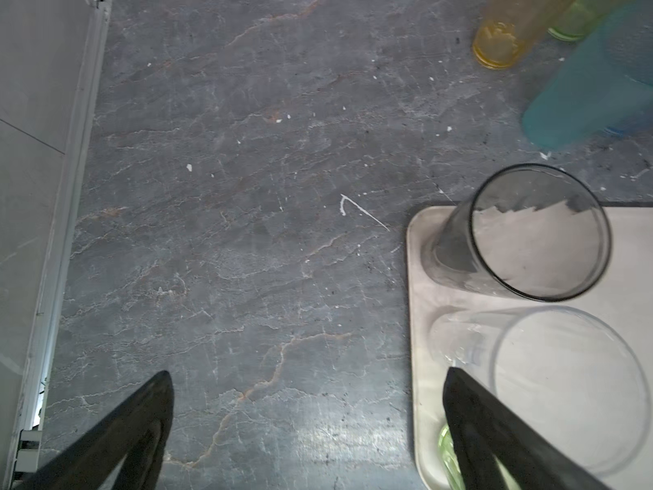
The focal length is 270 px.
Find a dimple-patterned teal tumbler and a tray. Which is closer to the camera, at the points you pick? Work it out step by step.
Dimple-patterned teal tumbler: pixel (624, 48), depth ~ 22.3 cm
Tray: pixel (634, 303), depth ~ 28.4 cm
Comparison: 22.3 < 28.4
Answer: dimple-patterned teal tumbler
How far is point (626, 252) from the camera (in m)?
0.295
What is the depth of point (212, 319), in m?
0.318
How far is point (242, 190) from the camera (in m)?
0.347
